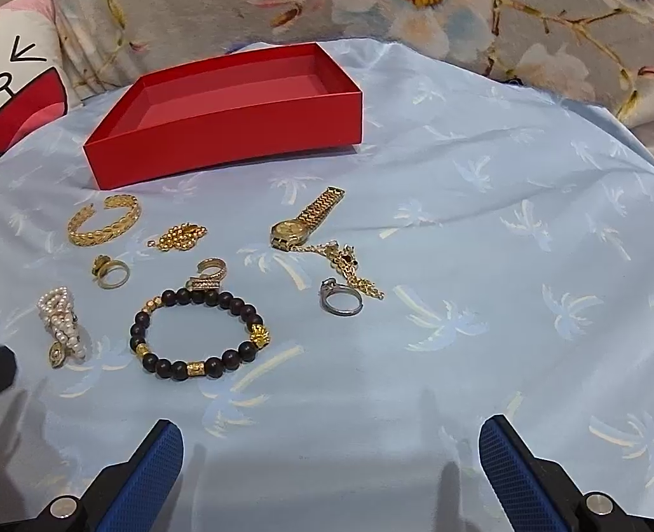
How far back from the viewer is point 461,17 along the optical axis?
0.444 meters

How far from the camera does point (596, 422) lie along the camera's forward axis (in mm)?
135

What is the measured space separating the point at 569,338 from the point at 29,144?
0.682 m

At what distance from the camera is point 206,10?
497 mm

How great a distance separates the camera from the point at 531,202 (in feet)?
0.910

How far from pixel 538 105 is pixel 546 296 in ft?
1.092

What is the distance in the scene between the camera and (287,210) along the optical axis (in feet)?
0.883

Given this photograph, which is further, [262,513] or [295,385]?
[295,385]

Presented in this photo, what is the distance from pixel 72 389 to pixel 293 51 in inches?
18.99

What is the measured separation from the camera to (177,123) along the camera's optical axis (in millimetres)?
291

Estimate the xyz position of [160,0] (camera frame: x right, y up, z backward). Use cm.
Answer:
(-25.9, 43.1, -47.9)

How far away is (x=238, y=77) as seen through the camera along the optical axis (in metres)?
0.488

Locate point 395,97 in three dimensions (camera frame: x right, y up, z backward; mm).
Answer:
(78, 201, -430)

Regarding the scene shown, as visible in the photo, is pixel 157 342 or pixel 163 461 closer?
pixel 163 461

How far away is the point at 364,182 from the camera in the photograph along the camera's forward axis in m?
0.302

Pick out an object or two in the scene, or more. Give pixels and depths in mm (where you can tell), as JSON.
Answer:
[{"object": "pearl bracelet", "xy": [63, 323]}, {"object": "empty red box", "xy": [228, 110], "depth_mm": 293}, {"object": "black bead bracelet", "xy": [199, 336]}, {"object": "gold bangle", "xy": [104, 221]}, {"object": "gold watch", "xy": [307, 218], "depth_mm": 256}, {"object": "silver ring", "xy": [339, 298]}]

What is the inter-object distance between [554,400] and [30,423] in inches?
9.49

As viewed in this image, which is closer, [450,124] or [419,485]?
[419,485]
